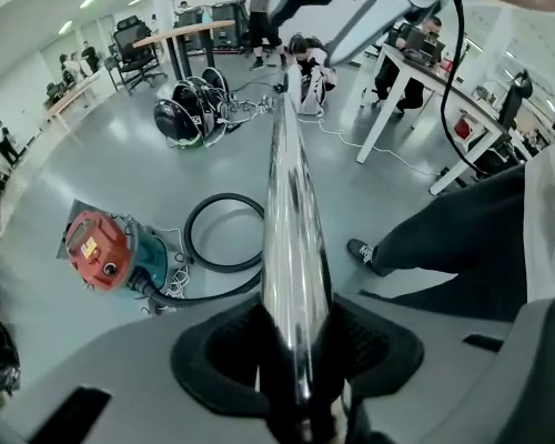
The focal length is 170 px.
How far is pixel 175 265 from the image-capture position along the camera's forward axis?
2.390 ft

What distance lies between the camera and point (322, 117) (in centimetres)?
139.5

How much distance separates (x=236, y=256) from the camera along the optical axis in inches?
33.22

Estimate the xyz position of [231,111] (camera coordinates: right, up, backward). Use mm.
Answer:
(-456, 1035, -1390)

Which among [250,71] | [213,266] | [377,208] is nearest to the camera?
[213,266]

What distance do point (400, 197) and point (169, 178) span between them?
1645mm

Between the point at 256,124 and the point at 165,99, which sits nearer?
the point at 165,99

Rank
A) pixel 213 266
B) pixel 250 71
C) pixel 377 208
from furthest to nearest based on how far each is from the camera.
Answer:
pixel 250 71 → pixel 377 208 → pixel 213 266

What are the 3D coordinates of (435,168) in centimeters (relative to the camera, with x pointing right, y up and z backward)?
(157.4, 52.4, -120.9)

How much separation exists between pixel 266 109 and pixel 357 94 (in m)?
1.406

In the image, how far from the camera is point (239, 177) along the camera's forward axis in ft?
3.471

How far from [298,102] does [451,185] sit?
5.481ft

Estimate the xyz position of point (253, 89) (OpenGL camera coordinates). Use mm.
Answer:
(-311, 1534, -1628)

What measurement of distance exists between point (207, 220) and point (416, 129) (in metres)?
2.482

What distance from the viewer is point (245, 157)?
113.4cm

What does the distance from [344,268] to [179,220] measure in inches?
37.60

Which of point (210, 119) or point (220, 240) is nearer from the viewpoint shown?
point (220, 240)

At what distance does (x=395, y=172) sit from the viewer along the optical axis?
3.724 feet

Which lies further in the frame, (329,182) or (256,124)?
(256,124)

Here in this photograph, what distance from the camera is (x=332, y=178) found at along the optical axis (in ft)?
3.523

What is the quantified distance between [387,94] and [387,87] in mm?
142

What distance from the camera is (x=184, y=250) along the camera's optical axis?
84.3cm

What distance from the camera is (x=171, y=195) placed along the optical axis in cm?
98.2
